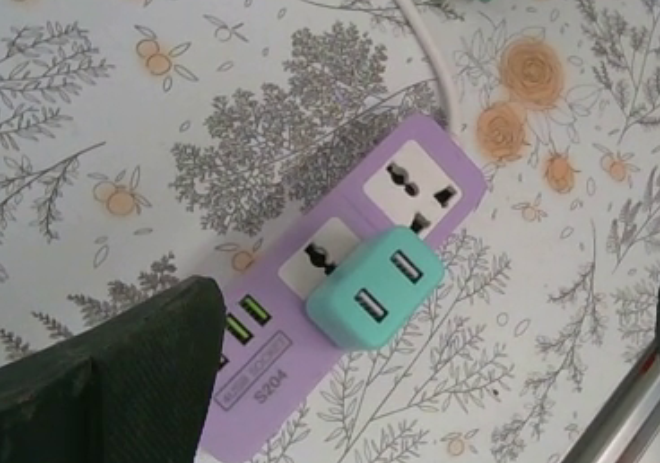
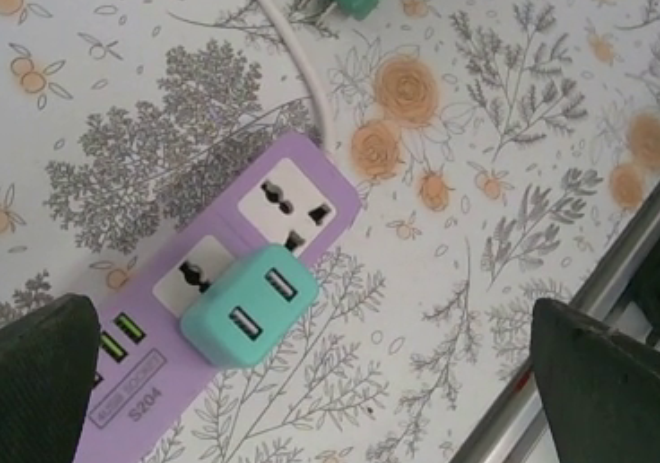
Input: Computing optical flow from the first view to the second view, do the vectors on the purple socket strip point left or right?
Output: left
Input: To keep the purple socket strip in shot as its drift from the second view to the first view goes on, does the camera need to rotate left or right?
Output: right
